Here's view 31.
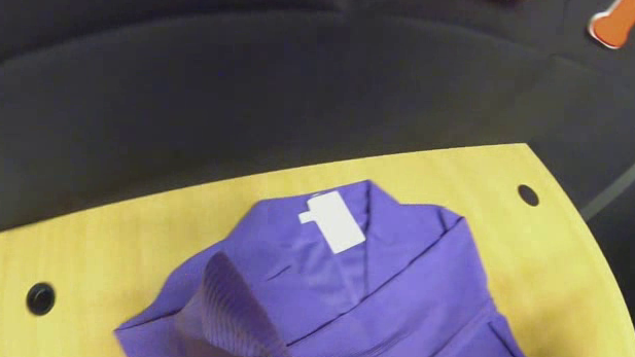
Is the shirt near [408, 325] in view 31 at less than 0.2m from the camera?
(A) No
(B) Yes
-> (A)
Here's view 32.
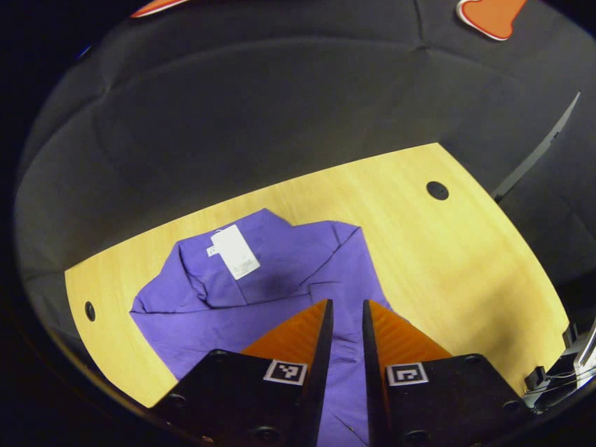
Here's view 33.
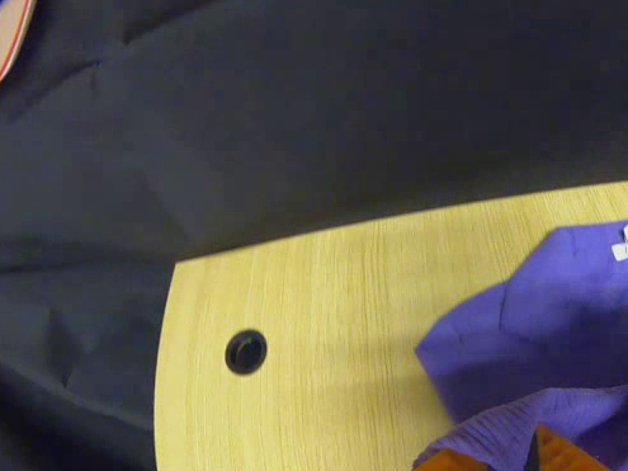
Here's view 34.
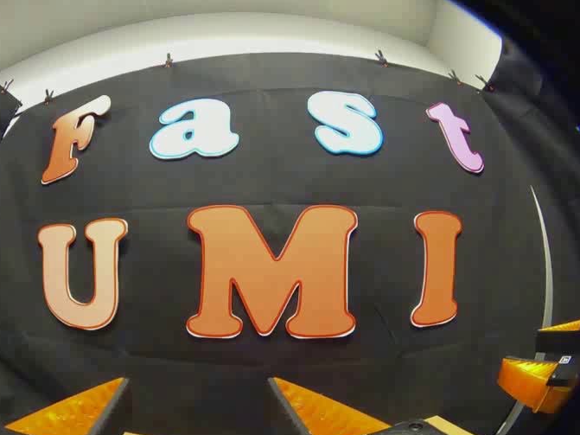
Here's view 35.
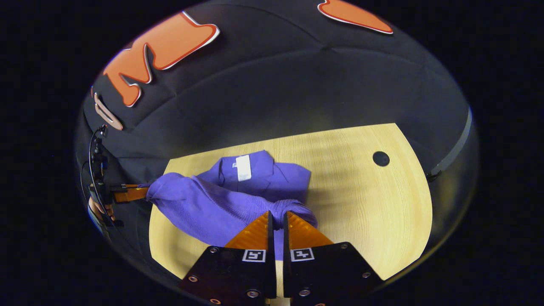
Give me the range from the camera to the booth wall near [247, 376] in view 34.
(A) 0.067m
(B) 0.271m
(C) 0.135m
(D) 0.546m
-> (D)
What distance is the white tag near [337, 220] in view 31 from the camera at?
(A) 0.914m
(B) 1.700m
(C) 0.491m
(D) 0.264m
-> (C)
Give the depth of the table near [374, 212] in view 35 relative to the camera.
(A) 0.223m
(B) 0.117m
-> (A)
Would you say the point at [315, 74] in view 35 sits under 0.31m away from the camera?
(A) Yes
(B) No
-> (A)
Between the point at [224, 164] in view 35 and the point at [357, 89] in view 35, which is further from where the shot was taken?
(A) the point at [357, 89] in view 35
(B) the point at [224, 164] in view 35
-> (B)
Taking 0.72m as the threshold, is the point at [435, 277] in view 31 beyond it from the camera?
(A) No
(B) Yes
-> (A)
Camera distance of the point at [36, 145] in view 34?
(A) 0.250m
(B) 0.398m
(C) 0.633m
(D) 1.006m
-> (C)
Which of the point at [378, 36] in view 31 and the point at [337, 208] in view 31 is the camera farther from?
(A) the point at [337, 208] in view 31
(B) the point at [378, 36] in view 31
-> (A)
